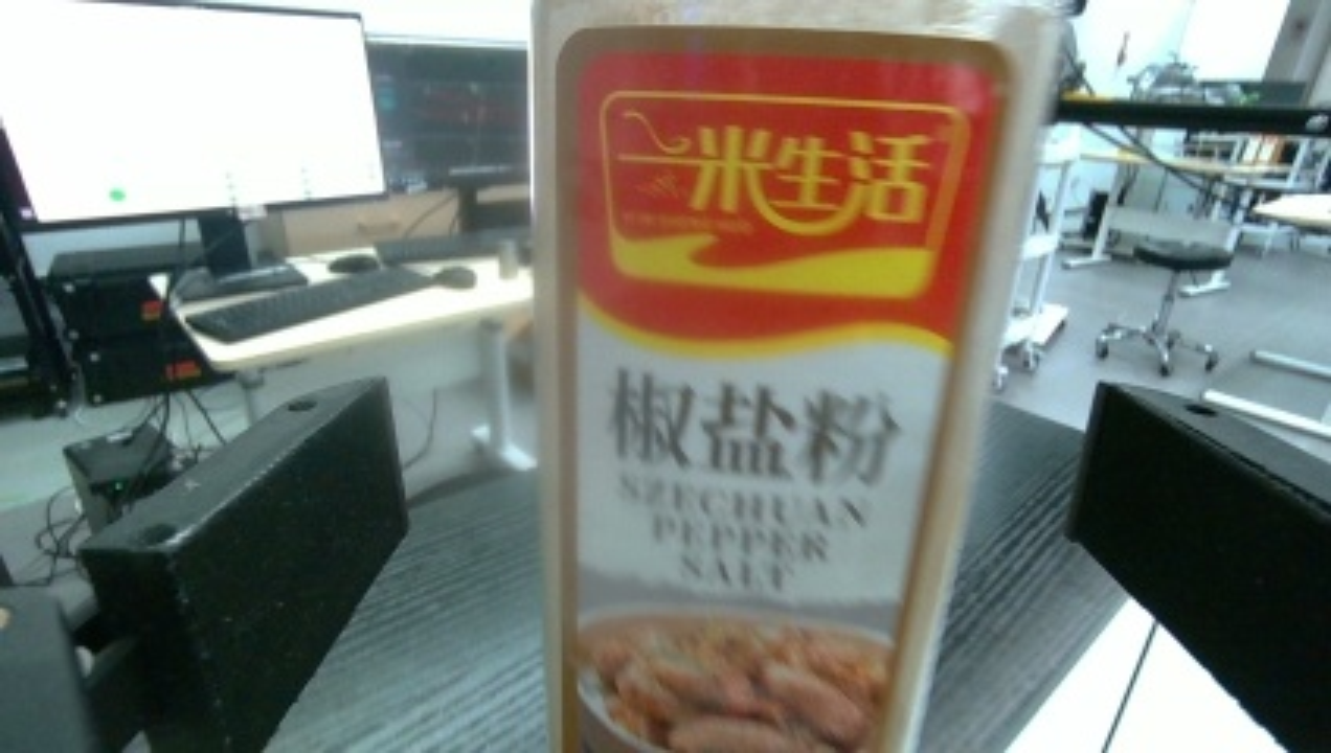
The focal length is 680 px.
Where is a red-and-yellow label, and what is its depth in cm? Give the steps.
Position in the image: (783, 174)
Opposite edges: (579, 200), (977, 200)
Size in the image = 977 - 579 = 398 px
Actual size ≈ 5.1 cm
Depth = focal length * actual size / size in the image = 680 * 5.1 / 398 = 8.7 cm
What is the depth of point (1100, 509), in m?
0.088
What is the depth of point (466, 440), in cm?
186.1
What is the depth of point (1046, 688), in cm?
46.8
